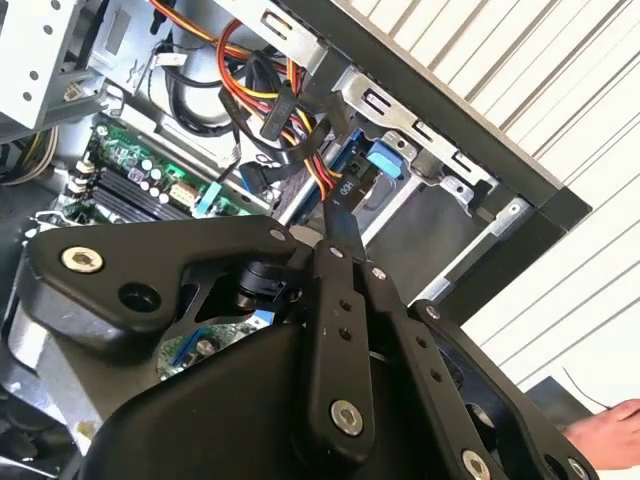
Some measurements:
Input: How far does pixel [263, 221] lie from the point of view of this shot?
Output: Approximately 117 millimeters.
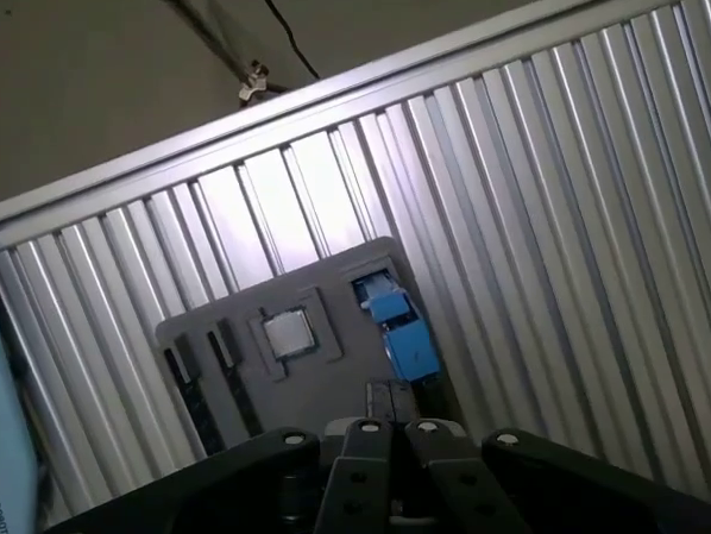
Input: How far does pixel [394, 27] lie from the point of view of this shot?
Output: Approximately 1041 millimeters.
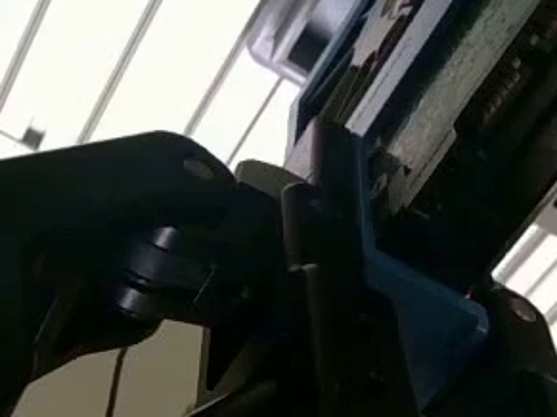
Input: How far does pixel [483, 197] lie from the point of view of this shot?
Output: Approximately 132 millimeters.
